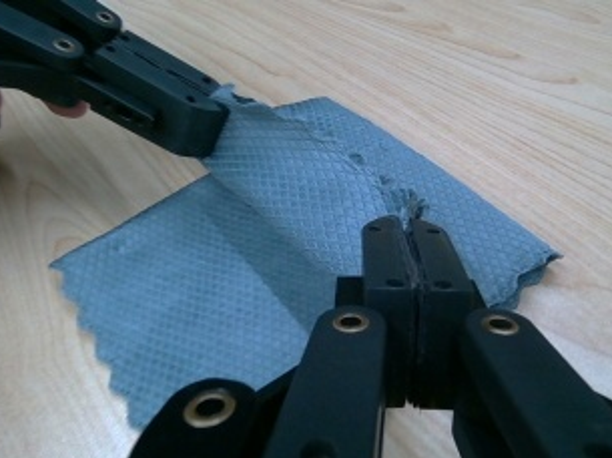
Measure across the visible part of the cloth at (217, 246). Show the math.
Physical size ≈ 14.5 cm
Edges: (67, 295), (443, 173)
Size in pixels = √((443 − 67)² + (295 − 173)²) = 395 px
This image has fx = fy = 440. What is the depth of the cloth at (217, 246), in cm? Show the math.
Distance = focal length × physical size / size in pixels = 440 × 14.5 / 395 = 16.2 cm
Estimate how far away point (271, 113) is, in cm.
13.5
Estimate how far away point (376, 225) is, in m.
0.096
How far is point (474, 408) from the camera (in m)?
0.070
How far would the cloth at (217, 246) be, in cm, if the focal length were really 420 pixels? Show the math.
Distance = focal length × physical size / size in pixels = 420 × 14.5 / 395 = 15.4 cm
